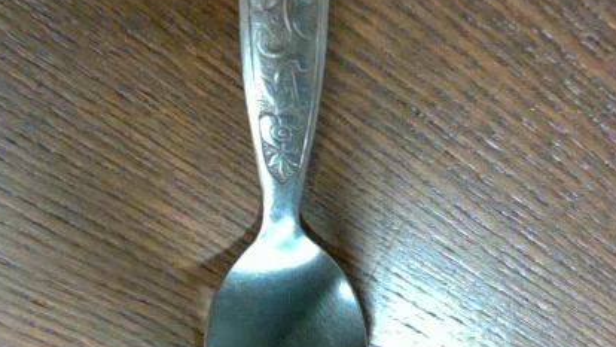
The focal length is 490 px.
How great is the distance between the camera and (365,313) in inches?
3.62

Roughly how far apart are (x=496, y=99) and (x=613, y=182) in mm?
29

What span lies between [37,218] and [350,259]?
0.053 m

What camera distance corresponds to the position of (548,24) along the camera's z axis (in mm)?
72

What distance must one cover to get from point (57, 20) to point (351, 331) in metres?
0.068

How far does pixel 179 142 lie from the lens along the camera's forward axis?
73mm

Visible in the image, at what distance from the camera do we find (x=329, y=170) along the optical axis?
0.078 meters

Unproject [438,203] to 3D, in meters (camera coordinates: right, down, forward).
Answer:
(0.022, 0.005, 0.083)

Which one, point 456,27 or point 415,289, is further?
point 415,289

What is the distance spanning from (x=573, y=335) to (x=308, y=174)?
0.230 feet

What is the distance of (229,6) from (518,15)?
0.134 feet

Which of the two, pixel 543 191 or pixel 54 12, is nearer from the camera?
pixel 54 12

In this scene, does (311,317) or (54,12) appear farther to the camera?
(311,317)

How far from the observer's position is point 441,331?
9.7 cm

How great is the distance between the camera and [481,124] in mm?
78

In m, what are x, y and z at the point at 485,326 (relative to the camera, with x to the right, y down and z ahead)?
(0.036, 0.031, 0.097)

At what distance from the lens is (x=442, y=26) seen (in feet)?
0.230

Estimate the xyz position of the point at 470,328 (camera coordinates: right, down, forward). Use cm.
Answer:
(3.3, 3.1, 9.7)

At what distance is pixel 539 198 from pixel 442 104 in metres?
0.027

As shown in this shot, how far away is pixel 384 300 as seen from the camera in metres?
0.091

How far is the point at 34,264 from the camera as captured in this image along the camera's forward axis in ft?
0.261
